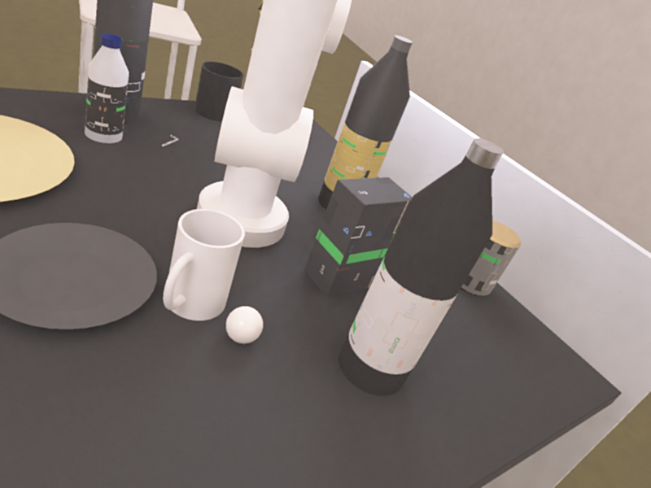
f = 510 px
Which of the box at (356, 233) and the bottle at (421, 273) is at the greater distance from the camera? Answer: the box
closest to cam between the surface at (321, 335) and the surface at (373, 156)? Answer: the surface at (321, 335)
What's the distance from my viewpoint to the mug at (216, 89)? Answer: approx. 1059mm
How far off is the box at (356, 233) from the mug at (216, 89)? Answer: approx. 561mm
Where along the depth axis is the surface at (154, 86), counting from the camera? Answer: approx. 2697mm
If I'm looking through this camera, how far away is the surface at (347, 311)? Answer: approx. 719mm
